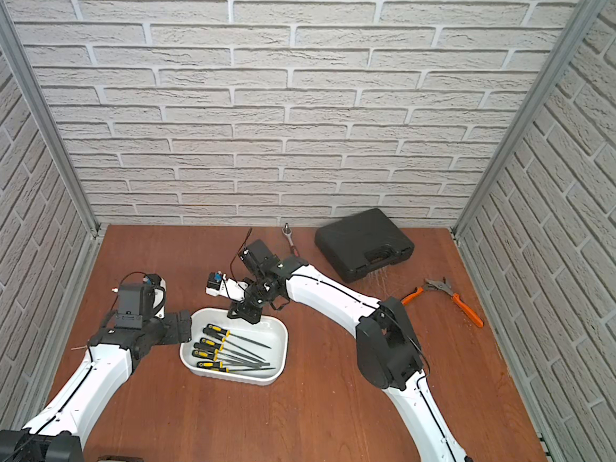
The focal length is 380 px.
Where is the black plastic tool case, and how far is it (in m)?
(356, 246), 1.139 m
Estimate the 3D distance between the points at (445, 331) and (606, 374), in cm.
32.4
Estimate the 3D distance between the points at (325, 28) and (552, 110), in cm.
56.4
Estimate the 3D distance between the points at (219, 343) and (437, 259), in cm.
70.5
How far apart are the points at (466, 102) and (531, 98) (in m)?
0.141
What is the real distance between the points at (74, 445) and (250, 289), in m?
0.501
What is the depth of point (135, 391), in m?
0.901
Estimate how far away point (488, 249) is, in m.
1.120
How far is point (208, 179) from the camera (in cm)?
113.1
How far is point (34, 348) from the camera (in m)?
0.959
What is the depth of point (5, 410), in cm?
85.1
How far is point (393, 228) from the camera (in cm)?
116.1
